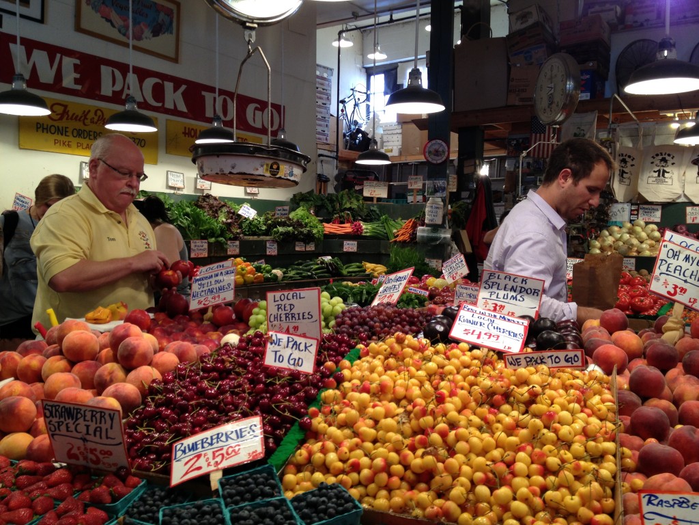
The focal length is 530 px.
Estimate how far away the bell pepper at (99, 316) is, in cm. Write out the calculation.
Edges: (85, 315), (111, 315)
True size ≈ 12.7 cm
Apparent size = 111 - 85 = 26 px
Distance from the camera = focal length · true size / apparent size = 530 · 12.7 / 26 = 258.9 cm
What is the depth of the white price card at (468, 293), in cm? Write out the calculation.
Edges: (454, 294), (477, 294)
True size ≈ 13.0 cm
Apparent size = 477 - 454 = 23 px
Distance from the camera = focal length · true size / apparent size = 530 · 13.0 / 23 = 299.6 cm
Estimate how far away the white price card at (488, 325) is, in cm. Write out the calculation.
Edges: (453, 321), (526, 339)
True size ≈ 29.7 cm
Apparent size = √((526 - 453)² + (339 - 321)²) = 75 px
Distance from the camera = focal length · true size / apparent size = 530 · 29.7 / 75 = 209.9 cm
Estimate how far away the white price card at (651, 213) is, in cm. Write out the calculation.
Edges: (638, 213), (661, 213)
True size ≈ 31.7 cm
Apparent size = 661 - 638 = 23 px
Distance from the camera = focal length · true size / apparent size = 530 · 31.7 / 23 = 730.5 cm
